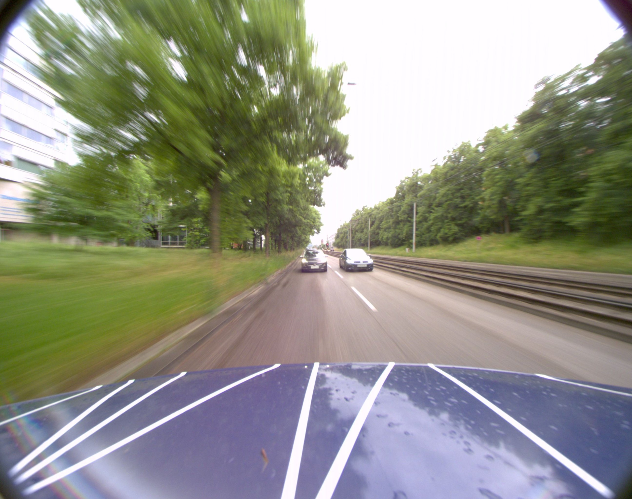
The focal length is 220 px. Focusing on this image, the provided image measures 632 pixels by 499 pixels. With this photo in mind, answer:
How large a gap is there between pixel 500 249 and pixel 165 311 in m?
31.1

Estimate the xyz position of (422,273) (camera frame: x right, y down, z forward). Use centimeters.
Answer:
(681, 137, 1432)

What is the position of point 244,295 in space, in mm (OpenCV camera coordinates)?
(-2228, 1318, 6772)

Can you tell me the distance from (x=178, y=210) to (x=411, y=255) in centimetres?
3662

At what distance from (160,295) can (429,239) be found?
43.6m

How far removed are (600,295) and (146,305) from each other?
41.6ft

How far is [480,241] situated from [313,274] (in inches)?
1092

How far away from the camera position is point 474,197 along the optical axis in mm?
33494

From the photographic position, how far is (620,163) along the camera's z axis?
14877 millimetres

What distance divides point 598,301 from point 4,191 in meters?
42.6

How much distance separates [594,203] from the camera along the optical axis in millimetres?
16123

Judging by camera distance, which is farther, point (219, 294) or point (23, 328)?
point (219, 294)

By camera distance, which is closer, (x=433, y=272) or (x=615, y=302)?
(x=615, y=302)

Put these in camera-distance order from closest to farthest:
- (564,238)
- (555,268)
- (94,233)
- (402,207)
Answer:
(94,233)
(555,268)
(564,238)
(402,207)

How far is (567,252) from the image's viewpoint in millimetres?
18179

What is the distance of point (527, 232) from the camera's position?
23308mm

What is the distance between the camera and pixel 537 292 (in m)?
8.10

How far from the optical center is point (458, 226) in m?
34.6

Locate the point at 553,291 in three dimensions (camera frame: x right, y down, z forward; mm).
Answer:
(8814, 1484, 8295)

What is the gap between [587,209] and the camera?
1641cm

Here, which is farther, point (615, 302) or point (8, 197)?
point (8, 197)

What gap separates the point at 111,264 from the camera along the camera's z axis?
10.1m

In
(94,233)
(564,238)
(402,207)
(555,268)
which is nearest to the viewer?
(94,233)
